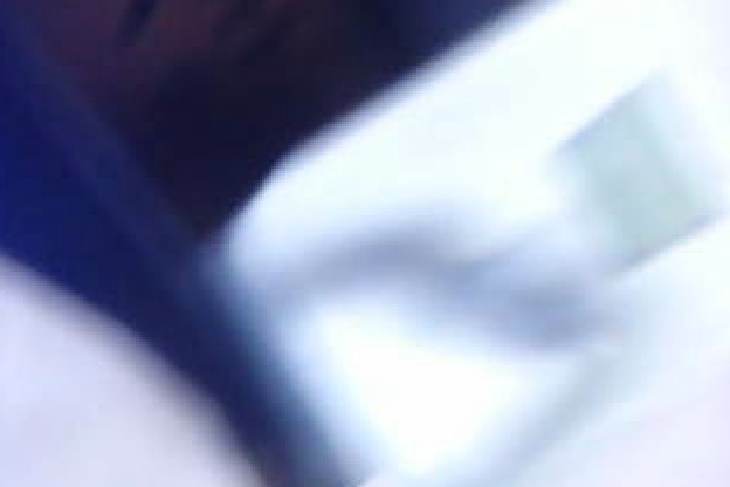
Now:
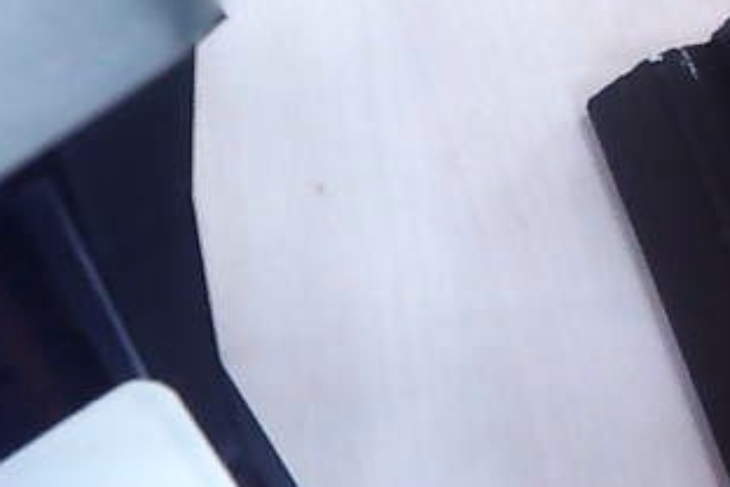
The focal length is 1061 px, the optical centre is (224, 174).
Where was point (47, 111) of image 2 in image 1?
moved
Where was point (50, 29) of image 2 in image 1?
moved
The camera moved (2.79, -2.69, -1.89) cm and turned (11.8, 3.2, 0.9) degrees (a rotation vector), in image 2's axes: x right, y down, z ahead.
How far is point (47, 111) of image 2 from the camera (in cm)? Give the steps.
Match in image 1: it moved, so can't triangulate
Depth by eye ≈ 6.9 cm
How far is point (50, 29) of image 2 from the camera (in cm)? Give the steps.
Match in image 1: it moved, so can't triangulate
Depth by eye ≈ 6.6 cm
